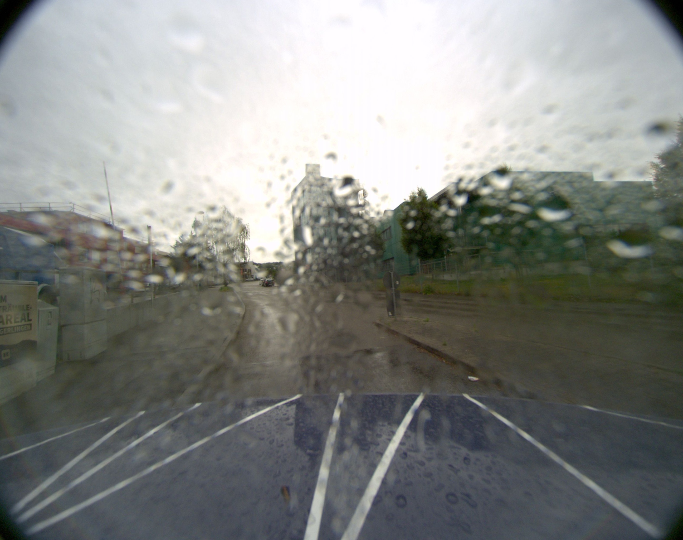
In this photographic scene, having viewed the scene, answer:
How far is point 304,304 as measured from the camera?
46.7 feet

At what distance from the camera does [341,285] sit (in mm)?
25915

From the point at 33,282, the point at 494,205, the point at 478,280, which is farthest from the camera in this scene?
the point at 478,280

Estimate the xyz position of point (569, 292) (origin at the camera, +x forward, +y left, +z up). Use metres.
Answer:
(10.85, -10.26, -0.88)

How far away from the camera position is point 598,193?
57.3ft

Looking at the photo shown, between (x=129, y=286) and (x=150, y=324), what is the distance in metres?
1.62

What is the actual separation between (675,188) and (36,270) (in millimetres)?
20191

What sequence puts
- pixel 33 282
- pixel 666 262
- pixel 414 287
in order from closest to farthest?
pixel 33 282 < pixel 666 262 < pixel 414 287

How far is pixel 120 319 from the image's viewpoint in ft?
20.2

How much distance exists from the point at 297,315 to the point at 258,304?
243 inches

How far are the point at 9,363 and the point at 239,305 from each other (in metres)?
12.1

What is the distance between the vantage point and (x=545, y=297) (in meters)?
10.5

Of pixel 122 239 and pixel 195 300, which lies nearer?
pixel 195 300

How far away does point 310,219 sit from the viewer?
46.8m

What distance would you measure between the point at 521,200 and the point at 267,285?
1636 inches

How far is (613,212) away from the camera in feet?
57.8

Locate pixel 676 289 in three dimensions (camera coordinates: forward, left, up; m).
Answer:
(7.73, -10.73, -0.53)

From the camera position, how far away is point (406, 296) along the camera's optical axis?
14.7 m

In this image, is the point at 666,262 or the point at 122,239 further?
the point at 122,239

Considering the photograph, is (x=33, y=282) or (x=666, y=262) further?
(x=666, y=262)

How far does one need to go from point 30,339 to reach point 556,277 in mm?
21060

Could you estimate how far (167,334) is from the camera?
6660 millimetres

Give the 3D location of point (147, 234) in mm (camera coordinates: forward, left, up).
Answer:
(8156, 6629, 1284)
